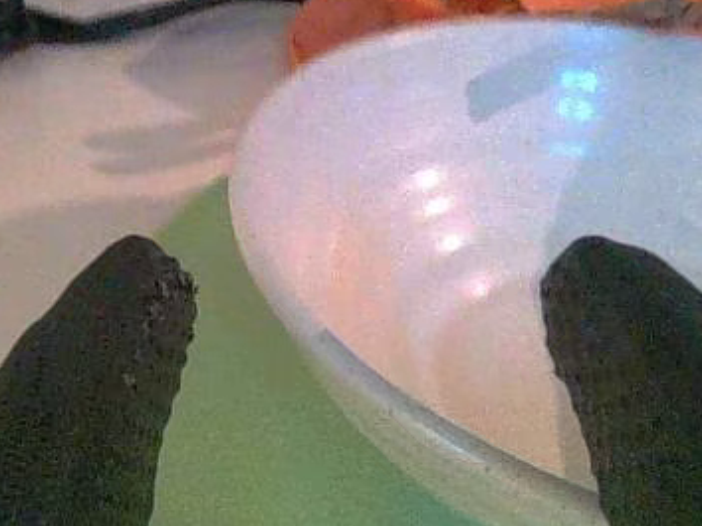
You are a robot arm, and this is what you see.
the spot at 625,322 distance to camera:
86 millimeters.
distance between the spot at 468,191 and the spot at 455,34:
38 millimeters.
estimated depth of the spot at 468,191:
201 millimeters.
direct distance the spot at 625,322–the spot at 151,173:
224 millimeters.
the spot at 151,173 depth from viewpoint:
284 millimeters.
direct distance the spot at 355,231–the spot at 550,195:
57 millimeters.
